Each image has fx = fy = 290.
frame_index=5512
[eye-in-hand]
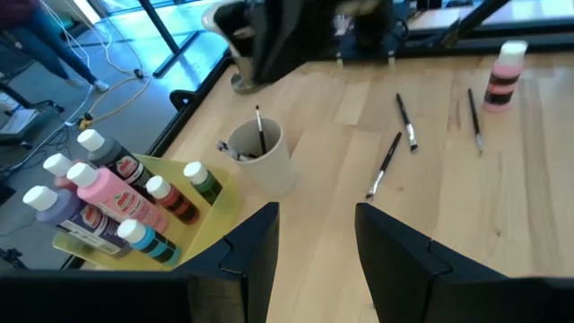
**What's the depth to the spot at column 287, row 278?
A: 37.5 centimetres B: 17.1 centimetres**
A

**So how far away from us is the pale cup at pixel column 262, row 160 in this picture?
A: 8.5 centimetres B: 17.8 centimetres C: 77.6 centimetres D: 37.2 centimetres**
D

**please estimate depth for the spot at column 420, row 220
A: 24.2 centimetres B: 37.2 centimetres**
B

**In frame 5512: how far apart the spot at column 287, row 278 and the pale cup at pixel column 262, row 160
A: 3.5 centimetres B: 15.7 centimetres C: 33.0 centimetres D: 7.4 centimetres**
B

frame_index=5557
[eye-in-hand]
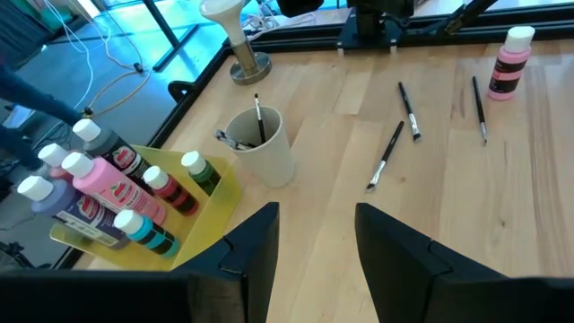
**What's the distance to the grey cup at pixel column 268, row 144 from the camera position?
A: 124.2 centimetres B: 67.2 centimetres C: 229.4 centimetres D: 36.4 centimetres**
D

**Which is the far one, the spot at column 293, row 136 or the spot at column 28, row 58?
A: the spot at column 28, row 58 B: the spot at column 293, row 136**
A

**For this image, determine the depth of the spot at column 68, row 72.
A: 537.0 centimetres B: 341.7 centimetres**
B

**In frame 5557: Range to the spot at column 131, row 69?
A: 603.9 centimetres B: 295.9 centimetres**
B

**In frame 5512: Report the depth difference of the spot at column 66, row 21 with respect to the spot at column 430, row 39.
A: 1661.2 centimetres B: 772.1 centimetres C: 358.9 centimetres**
C

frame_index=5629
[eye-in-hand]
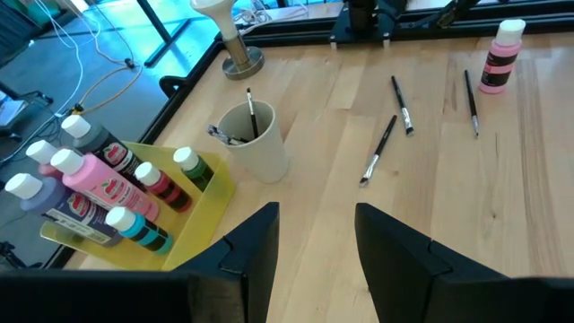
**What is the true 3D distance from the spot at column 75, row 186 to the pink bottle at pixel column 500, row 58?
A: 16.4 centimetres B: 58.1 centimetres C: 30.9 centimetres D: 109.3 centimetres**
B

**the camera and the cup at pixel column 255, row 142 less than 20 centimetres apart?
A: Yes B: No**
B

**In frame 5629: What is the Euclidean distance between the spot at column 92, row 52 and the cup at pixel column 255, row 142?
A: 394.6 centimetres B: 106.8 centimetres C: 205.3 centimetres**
A

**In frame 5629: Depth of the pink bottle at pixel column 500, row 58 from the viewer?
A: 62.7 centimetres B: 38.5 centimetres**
B

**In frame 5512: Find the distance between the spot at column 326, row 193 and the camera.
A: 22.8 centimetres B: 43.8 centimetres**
B

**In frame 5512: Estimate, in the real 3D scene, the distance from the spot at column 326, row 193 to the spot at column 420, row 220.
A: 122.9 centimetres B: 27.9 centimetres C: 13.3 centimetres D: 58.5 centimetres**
C

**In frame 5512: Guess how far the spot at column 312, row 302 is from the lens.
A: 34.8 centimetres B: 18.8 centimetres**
A

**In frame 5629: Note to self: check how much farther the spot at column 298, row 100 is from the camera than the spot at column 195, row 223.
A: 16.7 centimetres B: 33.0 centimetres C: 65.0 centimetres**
A

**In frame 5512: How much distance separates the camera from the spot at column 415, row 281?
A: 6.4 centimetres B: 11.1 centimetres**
A

